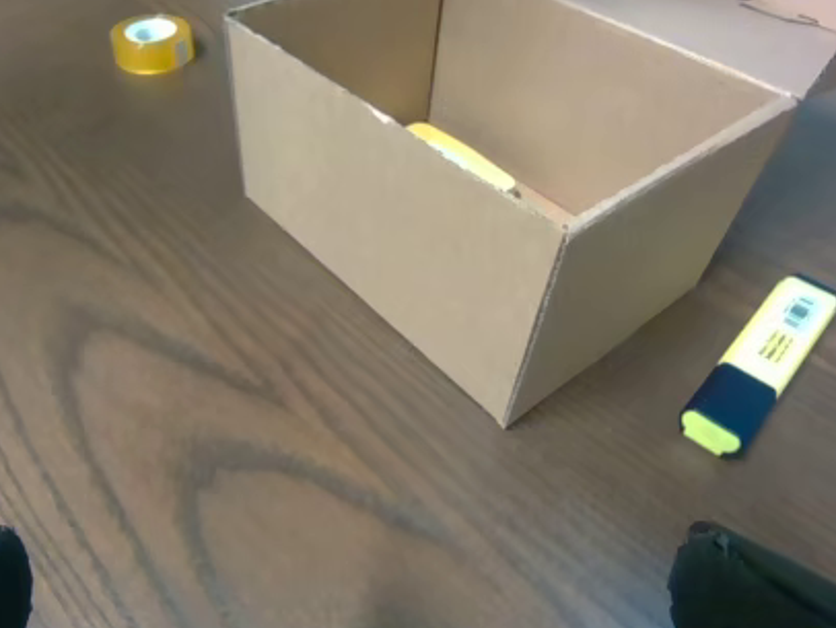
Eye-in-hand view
<question>If the lid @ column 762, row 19 gets towed away from the middle of the image, which side goes first, left or right?</question>
<answer>right</answer>
<question>Holding the lid still, which way must the gripper be shifted, right or left as the camera sees it, to end up at the lid?</question>
<answer>right</answer>
<question>If the yellow tape roll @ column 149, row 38 were moved to the opposite side of the gripper, would it then be to the left of the gripper from the camera's view?</question>
<answer>no</answer>
<question>If I crop the image to keep only what lies left of the gripper, will the yellow tape roll still be in the crop?</question>
<answer>yes</answer>
